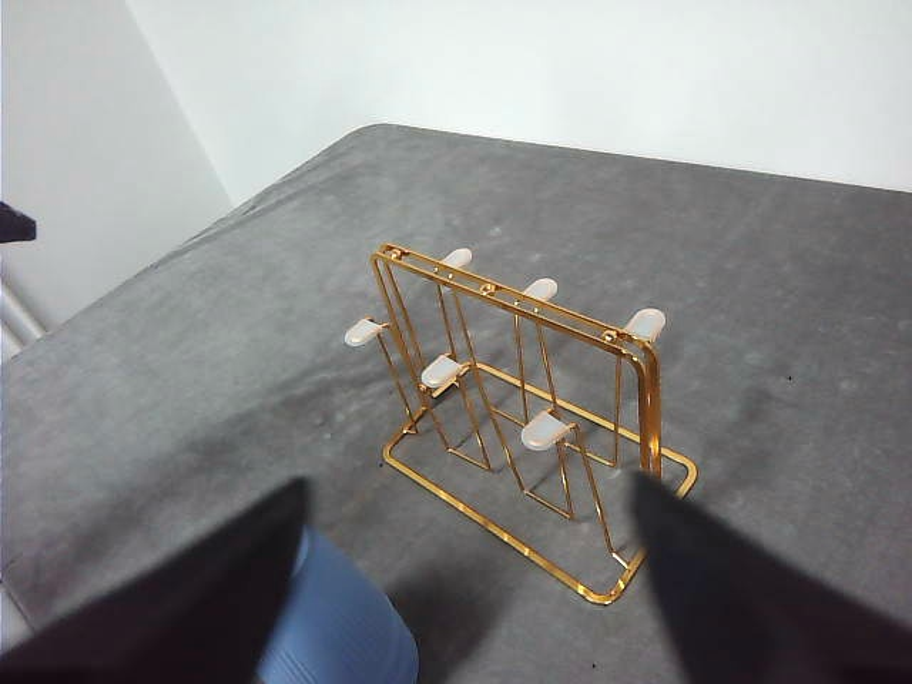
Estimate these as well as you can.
The depth of the rack @ column 527, row 428 is 34.4 centimeters.
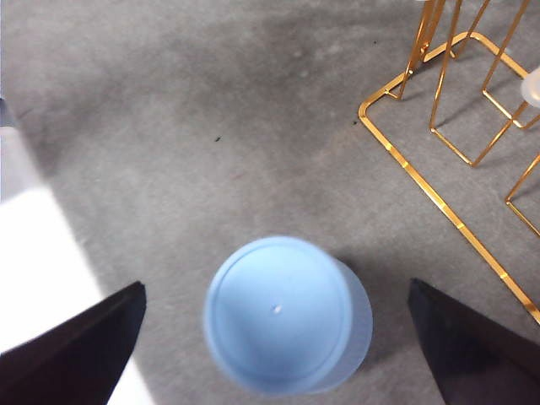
The depth of the top cup @ column 283, row 312 is 18.0 centimeters.
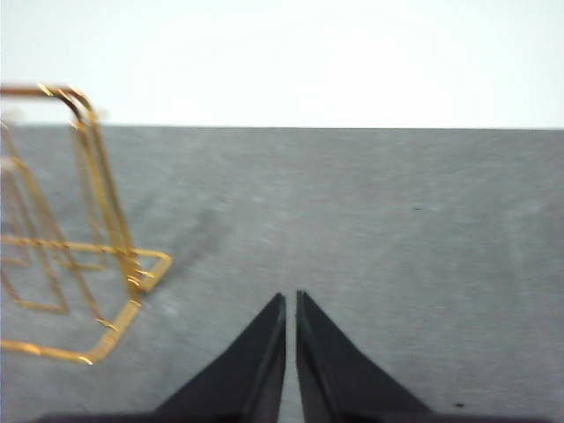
The depth of the cupholder @ column 79, row 263 is 38.6 centimeters.
